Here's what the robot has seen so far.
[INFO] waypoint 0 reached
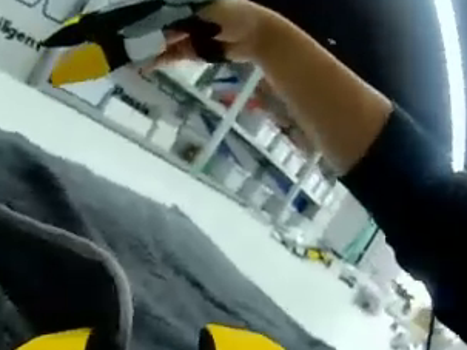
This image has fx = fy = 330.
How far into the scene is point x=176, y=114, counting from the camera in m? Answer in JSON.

{"estimate_m": 3.3}

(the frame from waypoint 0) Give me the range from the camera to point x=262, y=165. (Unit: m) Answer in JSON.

{"estimate_m": 4.4}

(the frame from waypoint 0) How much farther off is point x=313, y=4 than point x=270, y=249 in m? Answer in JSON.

{"estimate_m": 2.0}

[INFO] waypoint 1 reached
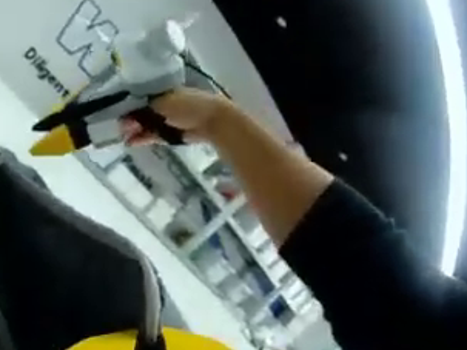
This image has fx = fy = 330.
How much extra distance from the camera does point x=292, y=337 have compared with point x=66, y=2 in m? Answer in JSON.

{"estimate_m": 2.7}

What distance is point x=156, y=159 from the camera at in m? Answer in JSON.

{"estimate_m": 3.1}

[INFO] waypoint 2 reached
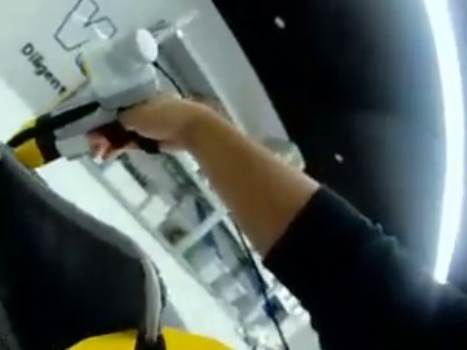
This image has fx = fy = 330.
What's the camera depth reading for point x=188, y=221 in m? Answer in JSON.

{"estimate_m": 3.5}

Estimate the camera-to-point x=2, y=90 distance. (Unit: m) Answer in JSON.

{"estimate_m": 0.7}

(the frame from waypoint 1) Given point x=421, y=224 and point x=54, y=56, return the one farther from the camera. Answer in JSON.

{"estimate": "point x=421, y=224"}

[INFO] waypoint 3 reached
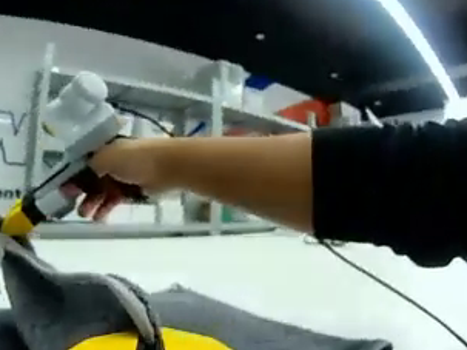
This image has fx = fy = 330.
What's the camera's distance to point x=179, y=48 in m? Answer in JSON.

{"estimate_m": 3.5}

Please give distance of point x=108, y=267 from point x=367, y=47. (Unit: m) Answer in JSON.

{"estimate_m": 4.1}

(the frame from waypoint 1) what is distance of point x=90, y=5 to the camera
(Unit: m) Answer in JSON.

{"estimate_m": 2.3}

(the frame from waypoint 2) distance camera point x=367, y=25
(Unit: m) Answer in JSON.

{"estimate_m": 2.2}

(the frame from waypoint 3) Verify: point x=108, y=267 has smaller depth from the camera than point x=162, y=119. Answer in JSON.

{"estimate": true}

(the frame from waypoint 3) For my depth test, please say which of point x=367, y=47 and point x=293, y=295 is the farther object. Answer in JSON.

{"estimate": "point x=367, y=47"}

